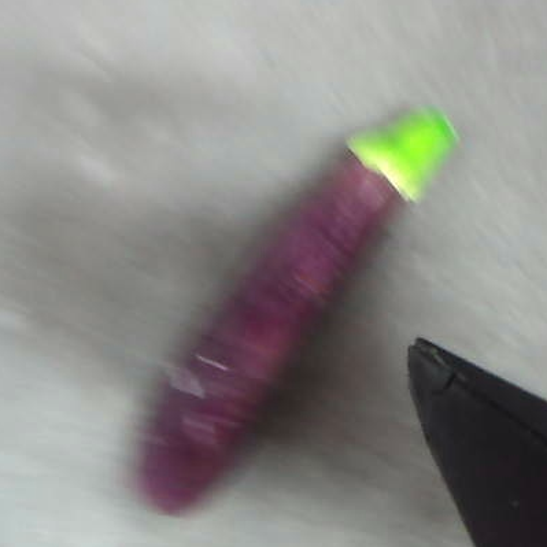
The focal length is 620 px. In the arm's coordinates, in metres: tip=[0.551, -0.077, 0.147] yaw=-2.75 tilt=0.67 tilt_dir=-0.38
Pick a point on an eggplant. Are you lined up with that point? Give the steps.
Eggplant: pixel (280, 305)
Going straight down, the gripper lands at: (365, 329)
Offset right in the image: about -0.021 m
Offset up in the image: about 0.010 m
Image right, in the arm's axes = (cos(yaw), sin(yaw)) = (cos(-2.75), sin(-2.75)) = (-0.924, -0.382)
Image up, in the arm's axes = (-sin(yaw), cos(yaw)) = (0.382, -0.924)
Move = offset right * image right + offset up * image up = -0.021 * (-0.924, -0.382) + 0.010 * (0.382, -0.924) = (0.023, -0.001) m
Goal = tip + move = (0.551, -0.077) + (0.023, -0.001) = (0.574, -0.078) m
Length of the move = sqrt(0.023^2 + (-0.001)^2) = 0.023 m
Lined up (within 0.02 m)? 0.023 >= 0.02, so no
